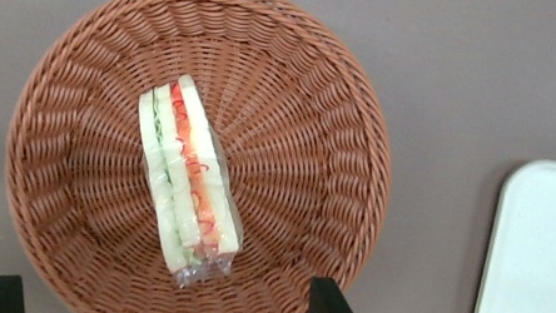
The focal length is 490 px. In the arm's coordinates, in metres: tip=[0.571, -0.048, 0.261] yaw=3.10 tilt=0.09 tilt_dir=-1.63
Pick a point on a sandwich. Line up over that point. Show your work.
Sandwich: pixel (188, 179)
Where the gripper would land: (186, 192)
Gap right in the image ~ 0.002 m
Gap up in the image ~ 0.007 m
Image right, in the arm's axes = (cos(yaw), sin(yaw)) = (cos(3.10), sin(3.10)) = (-0.999, 0.042)
Image up, in the arm's axes = (-sin(yaw), cos(yaw)) = (-0.042, -0.999)
Move = gap right * image right + gap up * image up = 0.002 * (-0.999, 0.042) + 0.007 * (-0.042, -0.999) = (-0.002, -0.007) m
Target = tip + move = (0.571, -0.048) + (-0.002, -0.007) = (0.569, -0.055) m
Distance to move = sqrt((-0.002)**2 + (-0.007)**2) = 0.007 m
Already lined up (within 0.02 m)? 0.007 < 0.02, so yes
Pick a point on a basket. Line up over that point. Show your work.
Basket: pixel (328, 117)
Where the gripper would land: (186, 192)
Gap right in the image ~ 0.114 m
Gap up in the image ~ 0.044 m
Image right, in the arm's axes = (cos(yaw), sin(yaw)) = (cos(3.10), sin(3.10)) = (-0.999, 0.042)
Image up, in the arm's axes = (-sin(yaw), cos(yaw)) = (-0.042, -0.999)
Move = gap right * image right + gap up * image up = 0.114 * (-0.999, 0.042) + 0.044 * (-0.042, -0.999) = (-0.116, -0.039) m
Target = tip + move = (0.571, -0.048) + (-0.116, -0.039) = (0.455, -0.087) m
Distance to move = sqrt((-0.116)**2 + (-0.039)**2) = 0.122 m
Already lined up (within 0.02 m)? 0.122 >= 0.02, so no
